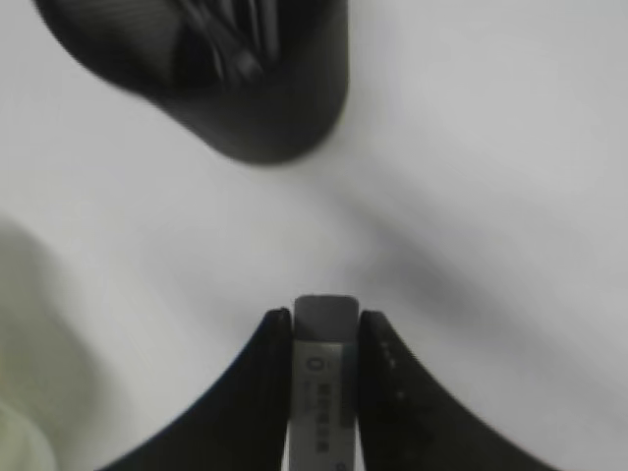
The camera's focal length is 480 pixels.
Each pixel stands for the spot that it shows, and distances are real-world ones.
the spot at pixel (548, 129) → the spot at pixel (429, 21) length: 2.7 inches
camera distance difference the spot at pixel (319, 213) vs the spot at pixel (288, 447): 3.9 inches
the spot at pixel (429, 21) distance from viewpoint: 8.2 inches
